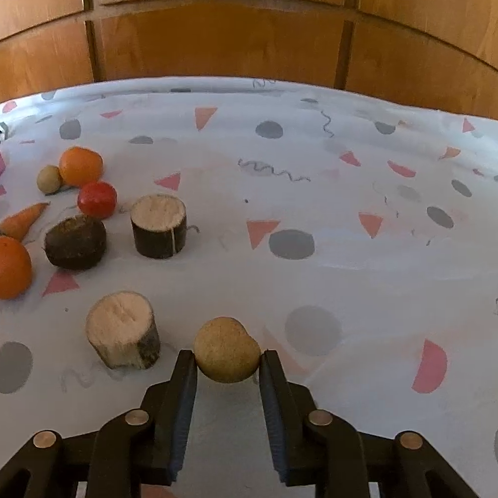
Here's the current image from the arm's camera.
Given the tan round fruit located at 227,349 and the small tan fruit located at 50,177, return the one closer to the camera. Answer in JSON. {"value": "tan round fruit"}
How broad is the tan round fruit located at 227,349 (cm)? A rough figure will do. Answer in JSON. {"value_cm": 2}
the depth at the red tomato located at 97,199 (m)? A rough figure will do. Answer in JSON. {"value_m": 0.20}
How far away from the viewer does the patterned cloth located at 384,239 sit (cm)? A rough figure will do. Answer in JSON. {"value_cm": 20}
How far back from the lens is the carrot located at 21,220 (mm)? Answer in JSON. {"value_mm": 193}
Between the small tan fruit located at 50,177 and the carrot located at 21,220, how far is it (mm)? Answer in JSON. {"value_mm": 54}
